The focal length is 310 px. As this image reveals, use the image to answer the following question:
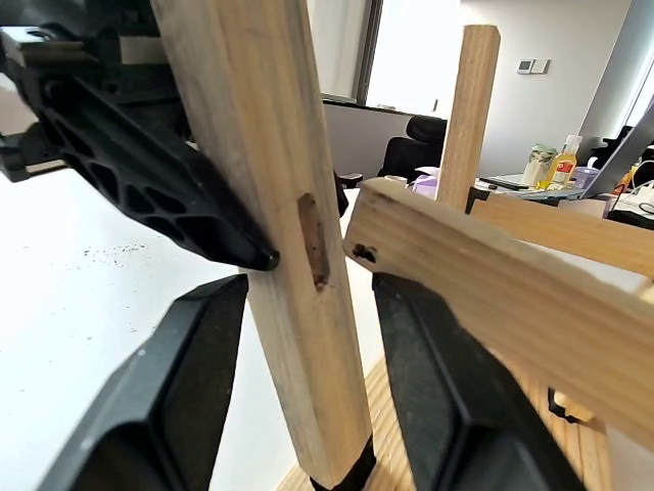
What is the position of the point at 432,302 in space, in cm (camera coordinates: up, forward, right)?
(-0.9, 7.4, 2.7)

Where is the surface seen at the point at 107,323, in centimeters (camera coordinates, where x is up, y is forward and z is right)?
(-4.7, 24.0, -16.5)

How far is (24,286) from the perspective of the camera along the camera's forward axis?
27.0 centimetres

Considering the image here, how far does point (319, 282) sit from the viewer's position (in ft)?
0.34

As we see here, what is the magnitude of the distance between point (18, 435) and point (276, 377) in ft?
0.50

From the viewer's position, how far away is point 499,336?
0.09m

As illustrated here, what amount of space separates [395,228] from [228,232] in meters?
0.05

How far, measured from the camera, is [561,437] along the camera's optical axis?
0.19 m

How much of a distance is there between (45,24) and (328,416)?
15.9cm

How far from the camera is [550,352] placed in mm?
88

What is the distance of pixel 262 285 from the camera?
100mm

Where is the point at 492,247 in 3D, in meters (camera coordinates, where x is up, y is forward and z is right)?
(0.005, 0.086, 0.047)

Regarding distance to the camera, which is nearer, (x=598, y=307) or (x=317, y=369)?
(x=598, y=307)

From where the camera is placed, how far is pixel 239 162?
0.268 ft

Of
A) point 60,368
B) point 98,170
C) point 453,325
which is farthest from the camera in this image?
point 60,368

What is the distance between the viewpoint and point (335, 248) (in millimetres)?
104

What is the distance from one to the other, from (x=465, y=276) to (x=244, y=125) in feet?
0.24

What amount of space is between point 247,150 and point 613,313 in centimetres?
10.2

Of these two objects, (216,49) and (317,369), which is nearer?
(216,49)

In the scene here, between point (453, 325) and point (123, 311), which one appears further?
point (123, 311)

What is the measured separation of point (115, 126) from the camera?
0.09m

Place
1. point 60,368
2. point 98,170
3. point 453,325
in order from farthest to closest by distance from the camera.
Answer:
point 60,368
point 98,170
point 453,325
